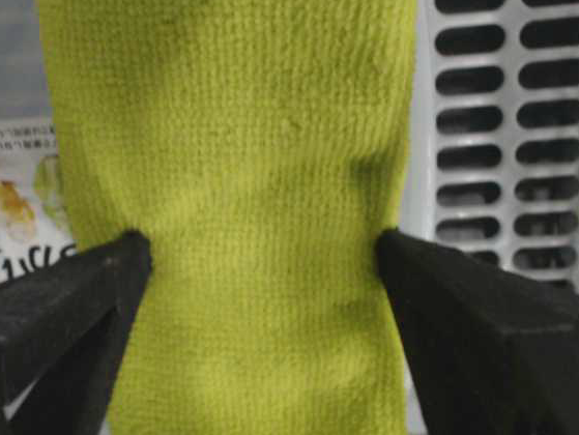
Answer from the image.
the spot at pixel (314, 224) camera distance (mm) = 162
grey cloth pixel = No grey cloth visible.
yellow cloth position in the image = (237, 181)
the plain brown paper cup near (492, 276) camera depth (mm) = Not visible.
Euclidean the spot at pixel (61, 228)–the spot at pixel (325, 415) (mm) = 86
